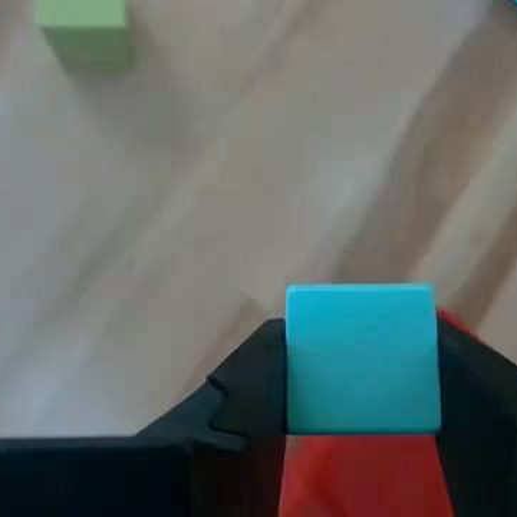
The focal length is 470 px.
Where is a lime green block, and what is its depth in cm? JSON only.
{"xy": [84, 26], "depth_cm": 16.4}
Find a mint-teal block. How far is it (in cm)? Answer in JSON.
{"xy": [361, 328], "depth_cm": 9.4}
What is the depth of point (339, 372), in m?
0.092
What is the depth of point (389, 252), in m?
0.216
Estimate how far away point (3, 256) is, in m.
0.177
